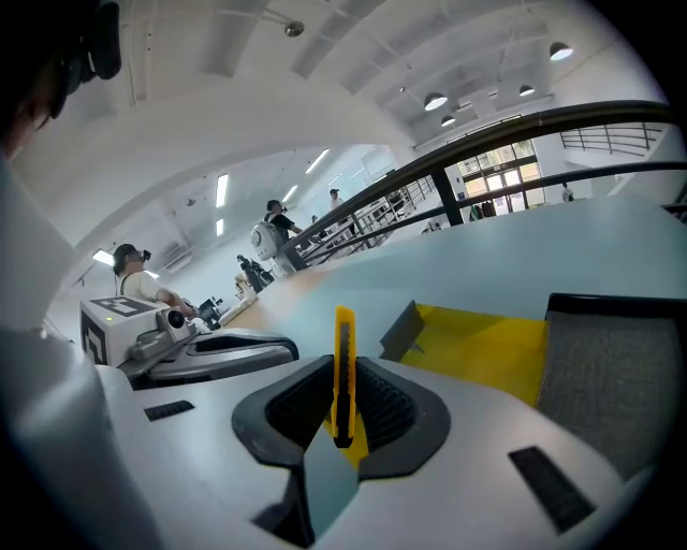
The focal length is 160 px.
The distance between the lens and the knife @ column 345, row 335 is 11.1 centimeters.
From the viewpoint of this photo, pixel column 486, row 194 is 47.0 centimeters away.
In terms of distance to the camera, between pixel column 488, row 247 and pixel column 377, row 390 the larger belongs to pixel column 488, row 247.
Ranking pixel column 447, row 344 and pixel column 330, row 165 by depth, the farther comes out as pixel column 330, row 165.
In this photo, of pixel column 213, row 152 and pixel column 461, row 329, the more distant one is pixel column 213, row 152.
